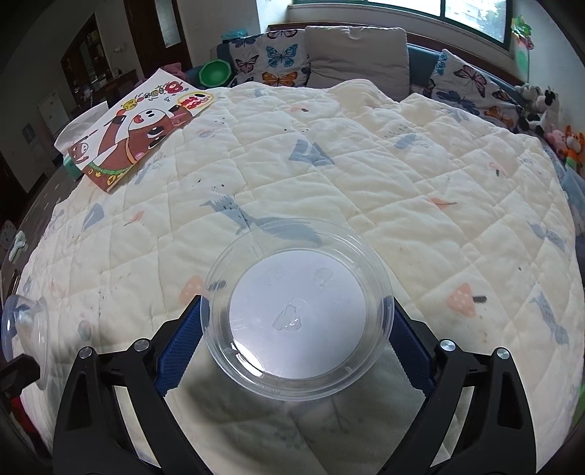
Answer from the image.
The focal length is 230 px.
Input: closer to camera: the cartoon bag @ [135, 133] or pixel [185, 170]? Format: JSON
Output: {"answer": "pixel [185, 170]"}
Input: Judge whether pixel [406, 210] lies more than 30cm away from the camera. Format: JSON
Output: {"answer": false}
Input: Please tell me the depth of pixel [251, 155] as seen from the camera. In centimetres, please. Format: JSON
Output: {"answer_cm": 21.8}
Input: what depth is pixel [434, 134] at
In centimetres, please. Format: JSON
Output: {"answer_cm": 22.5}
